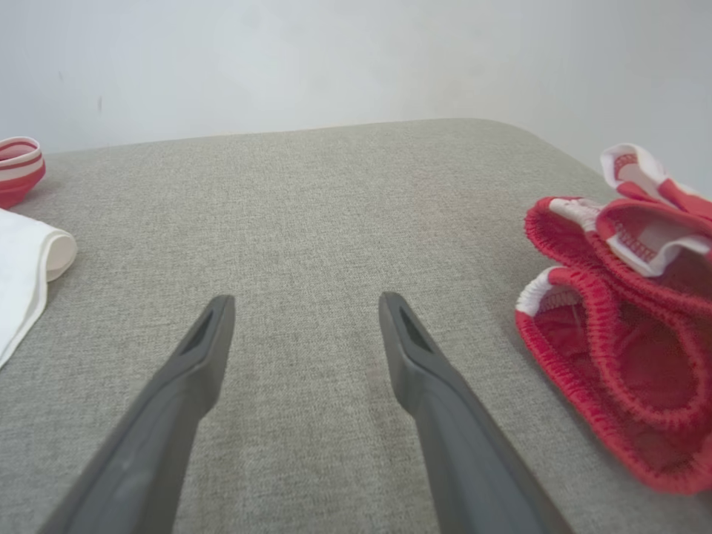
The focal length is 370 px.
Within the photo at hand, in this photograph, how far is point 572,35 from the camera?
1.762 ft

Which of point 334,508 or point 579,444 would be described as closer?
point 334,508

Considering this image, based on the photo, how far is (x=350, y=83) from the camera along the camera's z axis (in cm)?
49.9

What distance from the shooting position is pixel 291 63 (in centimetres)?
46.7

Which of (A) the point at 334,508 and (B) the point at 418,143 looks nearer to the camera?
(A) the point at 334,508

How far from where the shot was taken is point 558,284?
0.469 ft

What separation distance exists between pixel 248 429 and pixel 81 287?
0.11 m

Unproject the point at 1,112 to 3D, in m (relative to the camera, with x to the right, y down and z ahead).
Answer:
(-0.433, -0.192, 0.405)

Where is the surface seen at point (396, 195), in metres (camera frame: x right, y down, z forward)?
(0.026, -0.046, 0.244)

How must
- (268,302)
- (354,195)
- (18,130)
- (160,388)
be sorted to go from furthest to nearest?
1. (18,130)
2. (354,195)
3. (268,302)
4. (160,388)

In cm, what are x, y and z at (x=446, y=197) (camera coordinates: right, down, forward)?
(5.8, -4.5, 24.8)

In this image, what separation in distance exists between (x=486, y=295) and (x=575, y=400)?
0.198 feet

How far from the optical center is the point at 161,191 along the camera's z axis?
0.757ft

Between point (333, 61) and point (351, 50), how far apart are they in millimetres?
26

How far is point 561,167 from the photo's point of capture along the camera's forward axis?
0.32 meters

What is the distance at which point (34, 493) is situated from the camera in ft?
0.31

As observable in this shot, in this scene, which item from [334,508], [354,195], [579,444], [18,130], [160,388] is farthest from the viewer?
[18,130]

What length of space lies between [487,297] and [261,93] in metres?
0.42

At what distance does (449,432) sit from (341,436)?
0.201 feet

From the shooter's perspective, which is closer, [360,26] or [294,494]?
[294,494]

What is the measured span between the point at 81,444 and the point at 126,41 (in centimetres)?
47.2

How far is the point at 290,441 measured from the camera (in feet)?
0.38

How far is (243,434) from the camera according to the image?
11.7 centimetres
